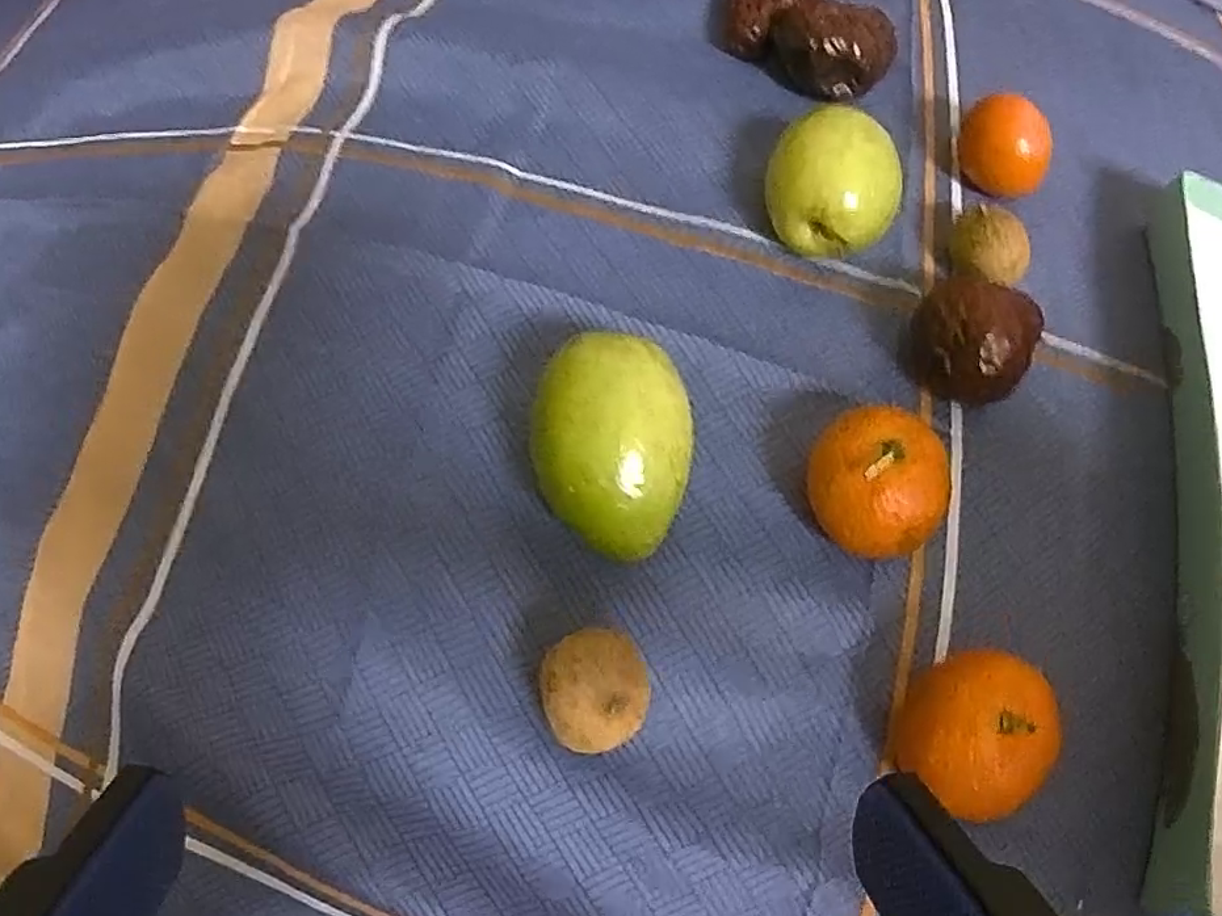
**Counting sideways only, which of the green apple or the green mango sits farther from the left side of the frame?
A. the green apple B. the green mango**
A.

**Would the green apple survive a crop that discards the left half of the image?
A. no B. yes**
B.

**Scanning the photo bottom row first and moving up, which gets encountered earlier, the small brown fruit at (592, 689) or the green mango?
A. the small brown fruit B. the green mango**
A.

